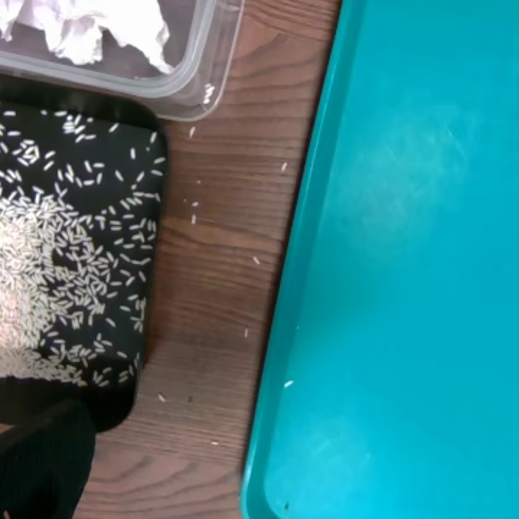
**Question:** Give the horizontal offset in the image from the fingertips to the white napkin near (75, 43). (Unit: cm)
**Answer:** 12.8cm left.

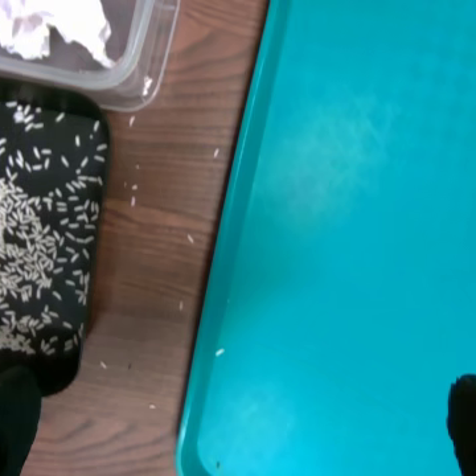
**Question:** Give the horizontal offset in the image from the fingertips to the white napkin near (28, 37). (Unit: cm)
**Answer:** 12.4cm left.

